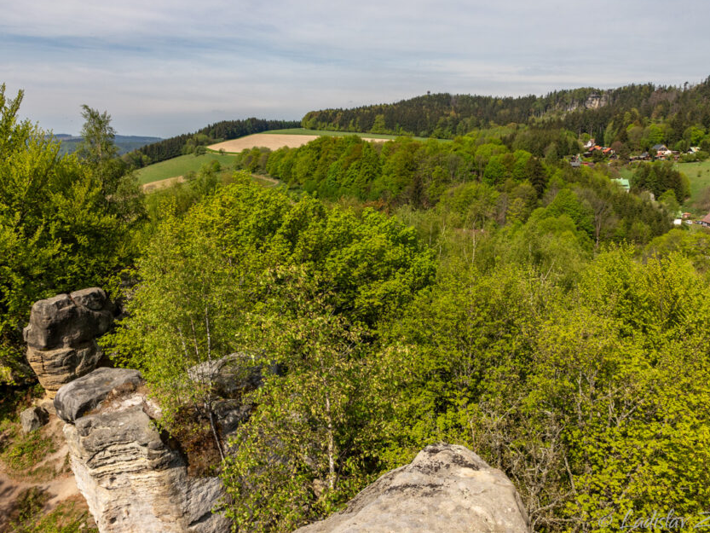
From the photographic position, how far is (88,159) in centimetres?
4657

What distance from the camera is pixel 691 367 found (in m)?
18.3

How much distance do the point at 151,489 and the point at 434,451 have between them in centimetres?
1380

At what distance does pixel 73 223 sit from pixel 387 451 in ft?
99.0

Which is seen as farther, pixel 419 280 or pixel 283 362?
pixel 419 280

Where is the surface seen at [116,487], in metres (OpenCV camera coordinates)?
(-10.16, 9.43, 17.91)

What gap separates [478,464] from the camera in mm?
9852

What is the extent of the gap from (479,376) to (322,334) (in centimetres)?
1270

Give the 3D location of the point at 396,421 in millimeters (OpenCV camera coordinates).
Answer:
(1583, 5786, 15238)

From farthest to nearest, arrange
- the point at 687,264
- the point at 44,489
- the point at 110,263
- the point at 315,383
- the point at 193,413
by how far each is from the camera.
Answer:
1. the point at 110,263
2. the point at 687,264
3. the point at 44,489
4. the point at 193,413
5. the point at 315,383

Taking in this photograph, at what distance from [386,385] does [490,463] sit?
4936 millimetres

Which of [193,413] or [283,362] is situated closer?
[283,362]

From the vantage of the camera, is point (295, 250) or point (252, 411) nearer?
point (252, 411)

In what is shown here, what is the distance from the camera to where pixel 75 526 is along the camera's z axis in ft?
67.9

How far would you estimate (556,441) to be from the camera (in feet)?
51.3

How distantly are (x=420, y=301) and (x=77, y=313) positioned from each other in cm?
2223

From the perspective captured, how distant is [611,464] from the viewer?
1439 centimetres

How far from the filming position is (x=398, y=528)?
295 inches

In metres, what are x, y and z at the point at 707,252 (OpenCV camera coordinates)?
(44.88, -1.83, 50.26)

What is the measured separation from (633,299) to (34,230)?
44.3m

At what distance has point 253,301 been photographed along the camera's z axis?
22.6 m

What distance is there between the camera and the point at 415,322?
84.1 ft

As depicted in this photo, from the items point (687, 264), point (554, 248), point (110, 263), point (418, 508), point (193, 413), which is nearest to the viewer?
point (418, 508)
